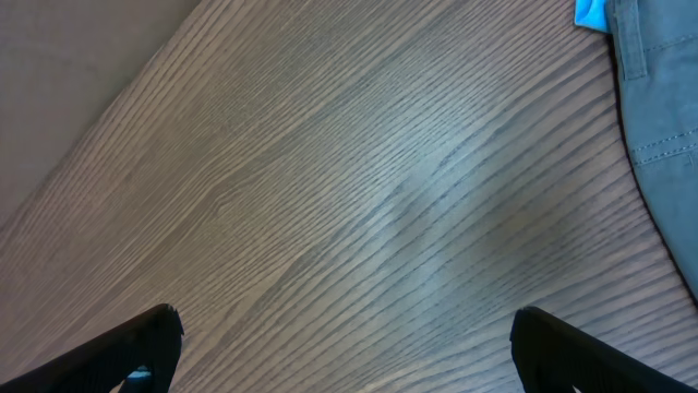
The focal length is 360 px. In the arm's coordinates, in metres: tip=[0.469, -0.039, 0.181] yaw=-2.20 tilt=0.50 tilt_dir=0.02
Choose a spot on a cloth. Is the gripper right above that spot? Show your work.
Cloth: at (592, 20)
Spot straight below the gripper: (422, 233)
Gap right in the picture ≈ 0.107 m
Gap up in the picture ≈ 0.145 m
Picture right, in the arm's axes = (cos(yaw), sin(yaw)) = (cos(-2.20), sin(-2.20)) = (-0.589, -0.808)
Picture up, in the arm's axes = (-sin(yaw), cos(yaw)) = (0.808, -0.589)
Move = gap right × picture right + gap up × picture up = 0.107 × (-0.589, -0.808) + 0.145 × (0.808, -0.589) = (0.054, -0.172) m
New position = tip + move = (0.469, -0.039) + (0.054, -0.172) = (0.523, -0.211) m
Distance to move = √(0.054² + (-0.172)²) = 0.180 m
Lined up (within 0.02 m)? 0.180 ≥ 0.02, so no
